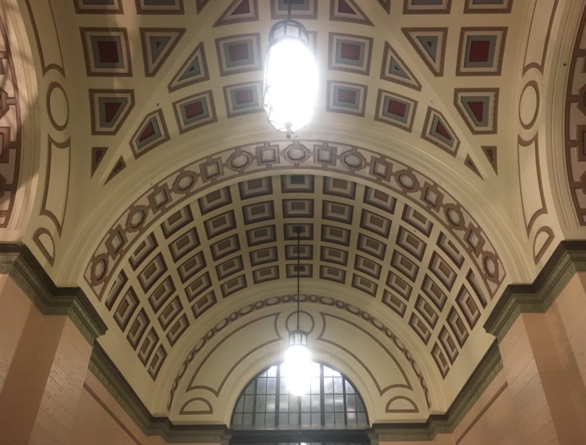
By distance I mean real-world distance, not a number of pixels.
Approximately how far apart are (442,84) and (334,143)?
6.56 feet

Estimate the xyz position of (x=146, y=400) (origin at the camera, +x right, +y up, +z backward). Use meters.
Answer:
(-3.16, -3.84, -10.85)

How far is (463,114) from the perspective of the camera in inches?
294

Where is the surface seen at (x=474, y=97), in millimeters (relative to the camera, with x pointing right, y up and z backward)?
(2661, 1832, -7352)

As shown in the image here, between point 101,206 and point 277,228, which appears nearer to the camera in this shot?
point 101,206

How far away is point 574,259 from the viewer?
240 inches

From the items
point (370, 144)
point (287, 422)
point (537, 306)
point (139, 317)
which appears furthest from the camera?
point (287, 422)

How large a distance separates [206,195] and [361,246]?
3658 millimetres

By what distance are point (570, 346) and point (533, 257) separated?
4.56 feet

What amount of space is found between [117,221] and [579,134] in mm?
6701

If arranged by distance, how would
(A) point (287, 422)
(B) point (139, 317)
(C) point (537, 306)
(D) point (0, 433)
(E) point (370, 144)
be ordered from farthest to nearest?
1. (A) point (287, 422)
2. (B) point (139, 317)
3. (E) point (370, 144)
4. (C) point (537, 306)
5. (D) point (0, 433)

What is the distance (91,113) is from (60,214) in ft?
5.07

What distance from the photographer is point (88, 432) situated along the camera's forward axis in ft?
26.2

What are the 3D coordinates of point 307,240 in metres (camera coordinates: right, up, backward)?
(0.33, -0.41, -11.38)

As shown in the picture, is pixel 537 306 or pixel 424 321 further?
pixel 424 321

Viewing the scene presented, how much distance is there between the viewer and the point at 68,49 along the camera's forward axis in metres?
6.86

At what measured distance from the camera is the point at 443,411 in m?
10.9

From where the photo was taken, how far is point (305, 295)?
42.1ft

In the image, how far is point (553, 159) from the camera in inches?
260

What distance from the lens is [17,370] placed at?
20.1 ft

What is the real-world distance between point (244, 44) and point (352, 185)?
355 cm

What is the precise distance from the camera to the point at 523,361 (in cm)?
668

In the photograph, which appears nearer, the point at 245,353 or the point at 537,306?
the point at 537,306
